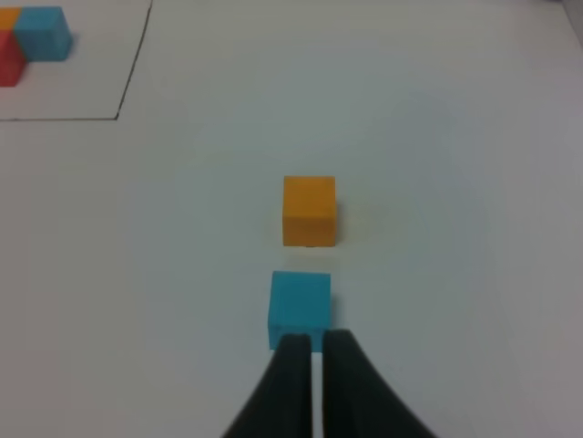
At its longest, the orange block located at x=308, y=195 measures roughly 5 centimeters.
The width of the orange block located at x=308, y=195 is 4 centimeters.
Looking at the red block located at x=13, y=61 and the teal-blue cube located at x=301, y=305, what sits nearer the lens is the teal-blue cube.
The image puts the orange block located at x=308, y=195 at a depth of 43 centimeters.
